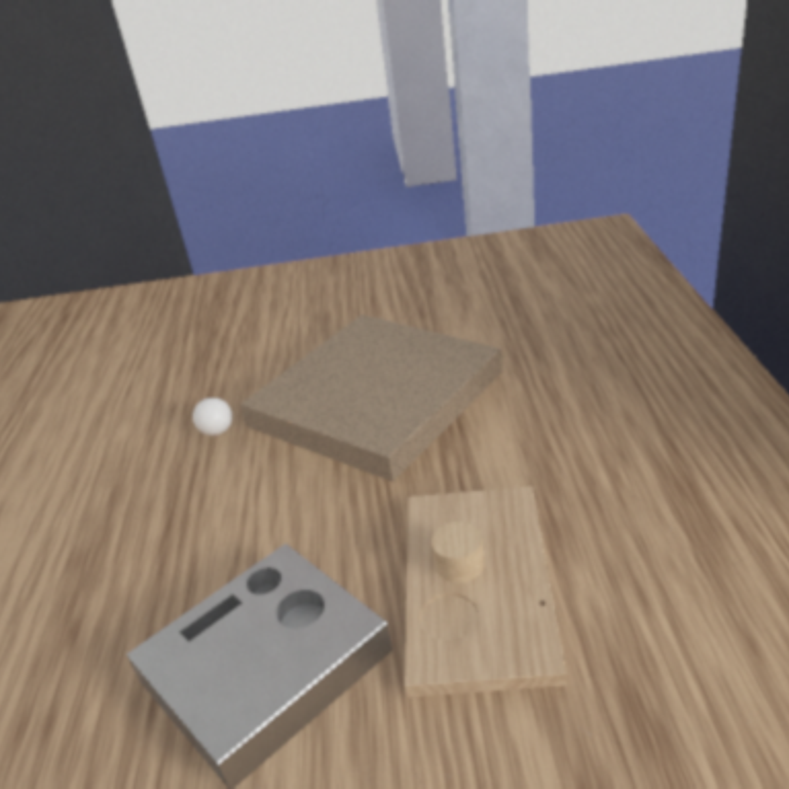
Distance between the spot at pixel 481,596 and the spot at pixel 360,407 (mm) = 269
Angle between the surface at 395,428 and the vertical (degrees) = 90
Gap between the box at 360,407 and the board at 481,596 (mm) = 40
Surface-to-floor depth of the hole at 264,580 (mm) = 18
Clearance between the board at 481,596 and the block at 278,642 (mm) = 11
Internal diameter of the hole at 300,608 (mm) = 37
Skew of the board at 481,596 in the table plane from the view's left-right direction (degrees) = 89
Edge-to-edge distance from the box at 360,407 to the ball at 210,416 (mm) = 12
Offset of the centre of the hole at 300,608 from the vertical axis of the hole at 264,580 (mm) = 45
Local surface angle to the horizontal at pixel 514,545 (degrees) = 0
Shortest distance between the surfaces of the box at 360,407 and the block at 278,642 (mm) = 133
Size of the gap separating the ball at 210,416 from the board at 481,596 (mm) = 238
